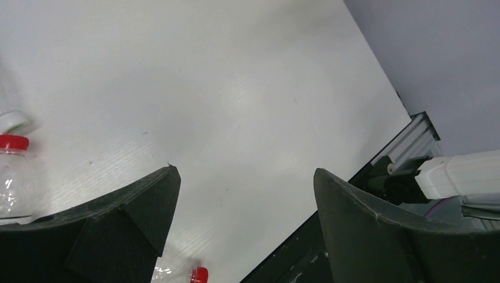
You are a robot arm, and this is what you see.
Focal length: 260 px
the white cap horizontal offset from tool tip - 11.9 inches left
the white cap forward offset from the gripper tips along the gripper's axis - 5.6 inches
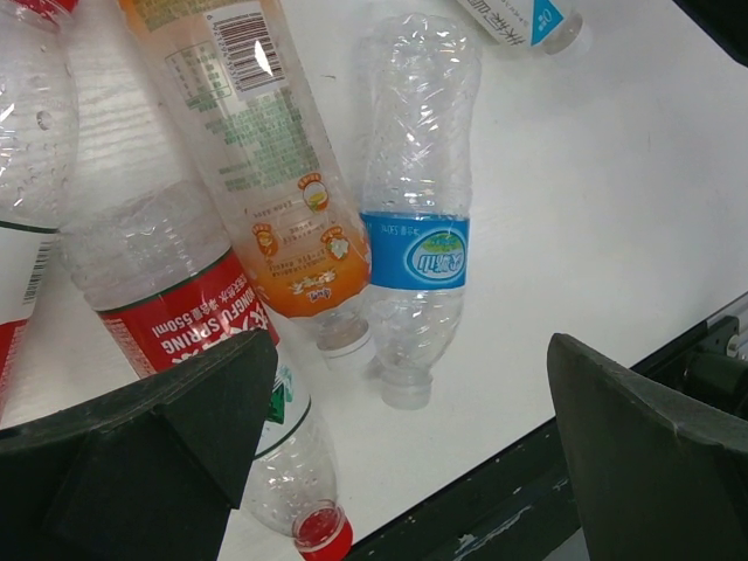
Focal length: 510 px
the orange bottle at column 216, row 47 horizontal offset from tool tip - 3.2 inches left
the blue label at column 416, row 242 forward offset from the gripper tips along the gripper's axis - 4.3 inches
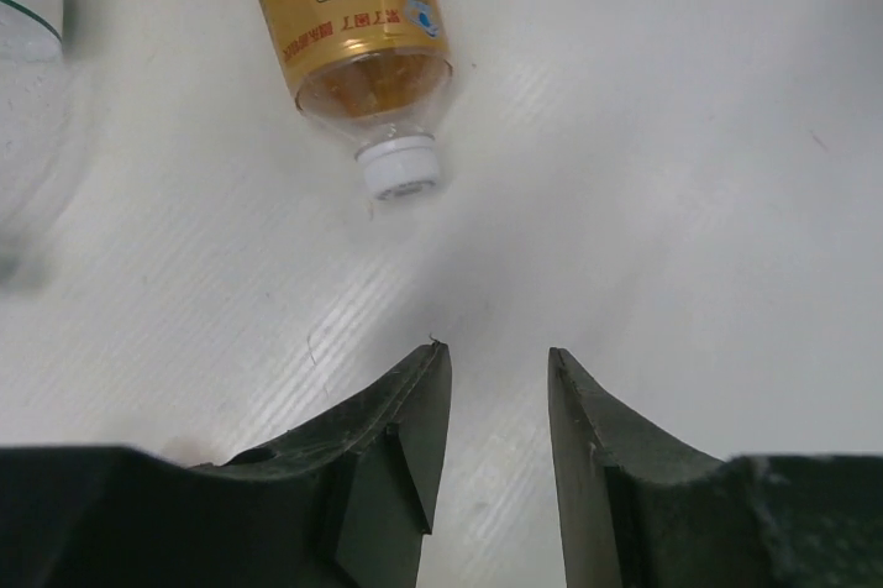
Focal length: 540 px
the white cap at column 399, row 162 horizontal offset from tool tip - 1.7 inches left
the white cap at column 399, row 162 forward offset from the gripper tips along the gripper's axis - 3.9 inches
